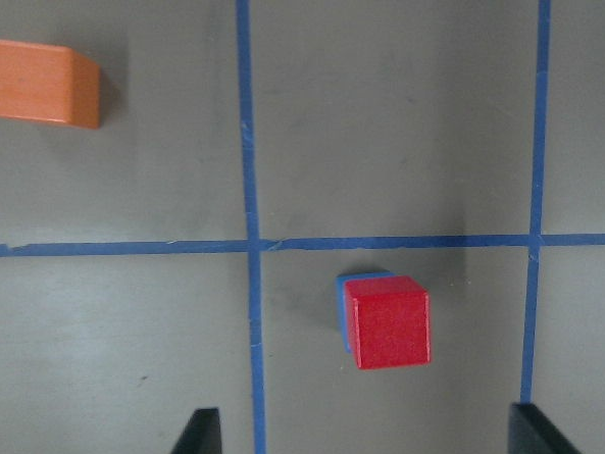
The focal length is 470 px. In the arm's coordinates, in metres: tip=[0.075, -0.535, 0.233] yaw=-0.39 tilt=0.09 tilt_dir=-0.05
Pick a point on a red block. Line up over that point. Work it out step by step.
Red block: pixel (388, 321)
Spot straight below the gripper: (318, 292)
Error right in the image ≈ 0.039 m
Error up in the image ≈ -0.003 m
Image right, in the arm's axes = (cos(yaw), sin(yaw)) = (cos(-0.39), sin(-0.39)) = (0.925, -0.380)
Image up, in the arm's axes = (-sin(yaw), cos(yaw)) = (0.380, 0.925)
Move = error right × image right + error up × image up = 0.039 × (0.925, -0.380) + (-0.003) × (0.380, 0.925) = (0.035, -0.018) m
New position = tip + move = (0.075, -0.535) + (0.035, -0.018) = (0.110, -0.553) m
Distance to move = √(0.035² + (-0.018)²) = 0.039 m
Lined up before the move (within 0.02 m)? 0.039 ≥ 0.02, so no
